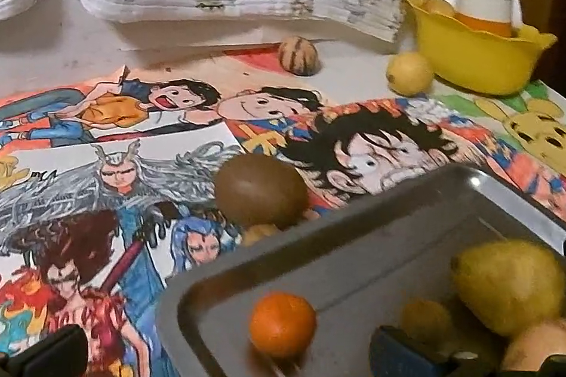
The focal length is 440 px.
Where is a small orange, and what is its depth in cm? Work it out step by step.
Pixel: (282, 325)
Edge pixels: (273, 357), (290, 294)
Apparent span = sqrt((290 - 273)^2 + (357 - 294)^2) = 65 px
Actual span: about 3.2 cm
Distance from the camera = focal length * actual span / apparent span = 440 * 3.2 / 65 = 21.7 cm
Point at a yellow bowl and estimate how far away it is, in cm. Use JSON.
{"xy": [481, 62], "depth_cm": 46.9}
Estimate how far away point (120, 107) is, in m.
0.461
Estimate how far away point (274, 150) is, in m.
0.393
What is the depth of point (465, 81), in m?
0.507
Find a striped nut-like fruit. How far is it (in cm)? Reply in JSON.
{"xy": [295, 54], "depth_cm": 51.9}
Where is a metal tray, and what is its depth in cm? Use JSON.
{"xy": [359, 261], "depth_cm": 27.4}
